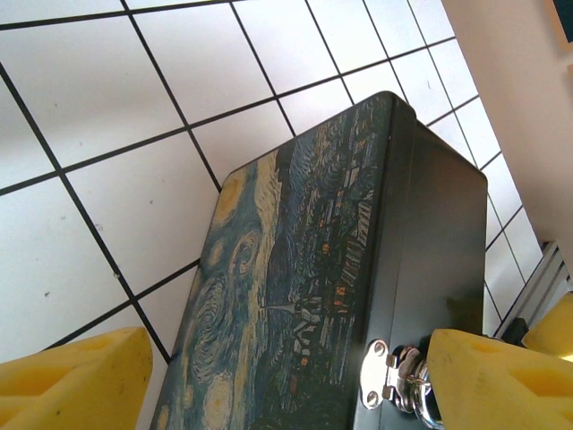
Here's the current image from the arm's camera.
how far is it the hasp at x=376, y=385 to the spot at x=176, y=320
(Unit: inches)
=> Approximately 7.1 inches.
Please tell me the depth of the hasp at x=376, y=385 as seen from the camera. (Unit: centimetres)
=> Approximately 12.4 centimetres.
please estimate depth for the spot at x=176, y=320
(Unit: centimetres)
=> Approximately 26.3 centimetres.
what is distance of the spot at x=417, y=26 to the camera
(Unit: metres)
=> Approximately 0.506 metres.
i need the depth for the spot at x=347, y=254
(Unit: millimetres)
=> Approximately 141 millimetres.
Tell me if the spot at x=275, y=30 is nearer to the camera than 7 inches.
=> No.
